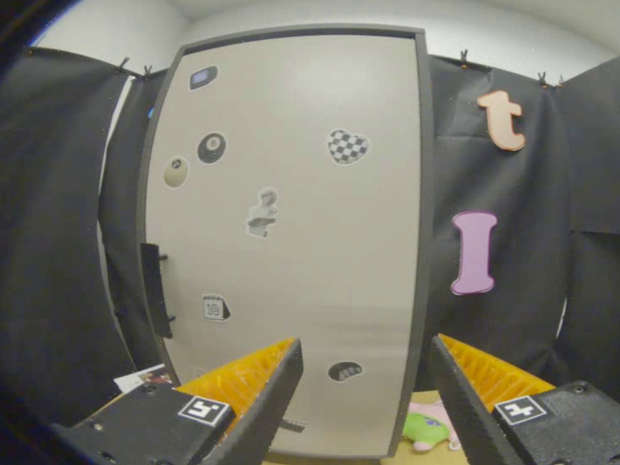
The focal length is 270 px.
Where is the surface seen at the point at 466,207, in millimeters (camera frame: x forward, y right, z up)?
(917, 587, 112)

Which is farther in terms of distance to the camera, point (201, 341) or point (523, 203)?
point (523, 203)

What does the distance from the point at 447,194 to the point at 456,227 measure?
0.151 metres

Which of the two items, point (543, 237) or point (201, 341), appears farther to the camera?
point (543, 237)

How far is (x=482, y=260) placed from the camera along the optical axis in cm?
89.8

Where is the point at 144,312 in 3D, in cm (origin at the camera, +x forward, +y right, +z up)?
(105.3, -79.6, -41.1)

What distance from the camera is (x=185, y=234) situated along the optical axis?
1.267 ft

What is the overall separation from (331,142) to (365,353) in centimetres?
34.4

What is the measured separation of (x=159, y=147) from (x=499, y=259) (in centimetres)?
115.5

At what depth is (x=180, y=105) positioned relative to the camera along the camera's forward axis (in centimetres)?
38.7

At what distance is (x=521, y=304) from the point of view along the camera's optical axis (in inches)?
33.39

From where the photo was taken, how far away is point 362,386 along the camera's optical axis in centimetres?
35.6

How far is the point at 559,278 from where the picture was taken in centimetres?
65.9

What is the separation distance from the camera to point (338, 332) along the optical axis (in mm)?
358

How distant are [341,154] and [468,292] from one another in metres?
0.902

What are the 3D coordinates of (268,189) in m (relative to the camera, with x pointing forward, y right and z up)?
(0.365, -0.057, 0.066)

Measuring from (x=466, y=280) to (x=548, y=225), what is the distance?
0.419m

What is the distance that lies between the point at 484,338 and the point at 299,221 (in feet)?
3.548

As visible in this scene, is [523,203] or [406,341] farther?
[523,203]

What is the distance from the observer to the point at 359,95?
34.6cm

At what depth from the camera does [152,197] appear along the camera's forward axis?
395mm
